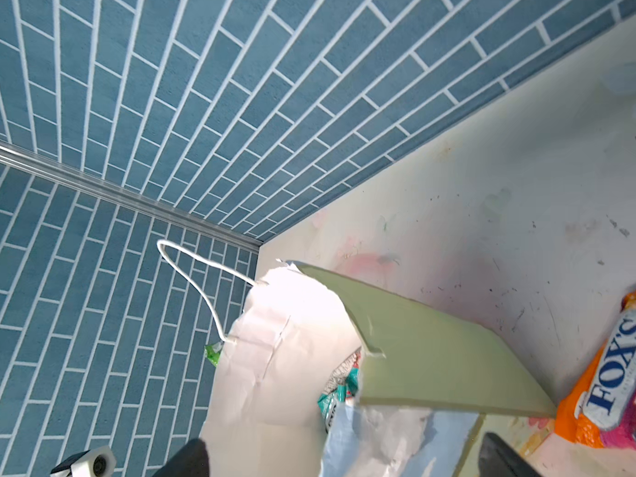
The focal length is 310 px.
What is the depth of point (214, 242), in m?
0.950
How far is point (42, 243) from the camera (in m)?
0.702
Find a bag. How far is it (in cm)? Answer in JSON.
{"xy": [387, 473], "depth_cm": 18.6}
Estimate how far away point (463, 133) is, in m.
0.480
